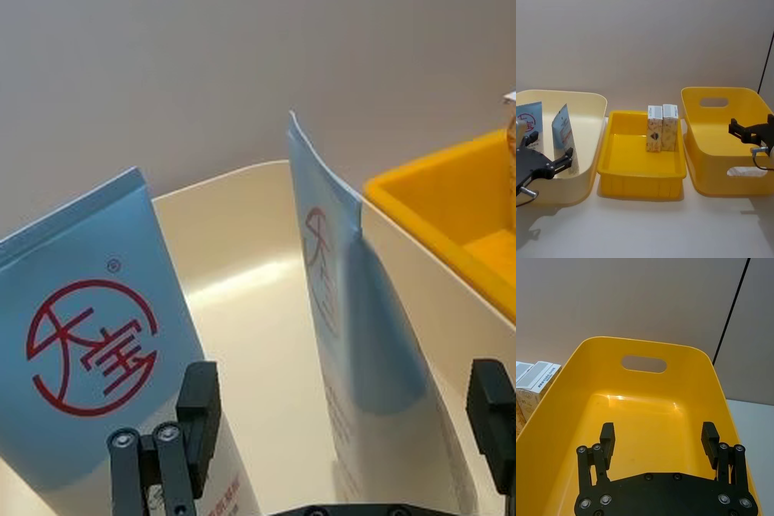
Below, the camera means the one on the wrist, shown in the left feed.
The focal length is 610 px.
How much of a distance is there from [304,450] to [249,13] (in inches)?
11.05

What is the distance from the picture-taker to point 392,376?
15.4 centimetres

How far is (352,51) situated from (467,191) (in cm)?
13.4

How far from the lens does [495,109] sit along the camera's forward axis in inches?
19.26

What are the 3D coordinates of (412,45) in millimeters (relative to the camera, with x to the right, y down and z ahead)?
(116, -160, 445)

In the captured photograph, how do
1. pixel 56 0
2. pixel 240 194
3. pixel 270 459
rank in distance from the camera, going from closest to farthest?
pixel 270 459, pixel 56 0, pixel 240 194

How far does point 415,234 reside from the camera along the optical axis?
314 millimetres

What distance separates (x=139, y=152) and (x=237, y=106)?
75 mm

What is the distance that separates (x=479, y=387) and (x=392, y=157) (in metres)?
0.341

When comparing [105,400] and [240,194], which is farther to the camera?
[240,194]

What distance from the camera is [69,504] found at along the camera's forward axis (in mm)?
177

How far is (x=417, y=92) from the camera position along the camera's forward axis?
0.462m

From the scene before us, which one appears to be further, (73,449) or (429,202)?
(429,202)

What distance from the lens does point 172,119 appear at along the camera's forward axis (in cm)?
42.0

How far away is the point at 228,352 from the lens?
0.388m

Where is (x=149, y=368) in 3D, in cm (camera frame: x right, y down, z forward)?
(-3.3, 3.4, 19.1)

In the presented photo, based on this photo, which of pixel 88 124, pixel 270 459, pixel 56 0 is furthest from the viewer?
pixel 88 124

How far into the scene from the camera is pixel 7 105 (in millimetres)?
390

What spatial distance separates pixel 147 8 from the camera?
0.388 metres

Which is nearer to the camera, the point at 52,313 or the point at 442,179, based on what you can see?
the point at 52,313

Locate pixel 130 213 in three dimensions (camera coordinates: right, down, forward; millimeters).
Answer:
(-39, -13, 191)

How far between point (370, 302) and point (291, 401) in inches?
7.95

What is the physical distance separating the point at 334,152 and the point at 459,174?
11.2 centimetres
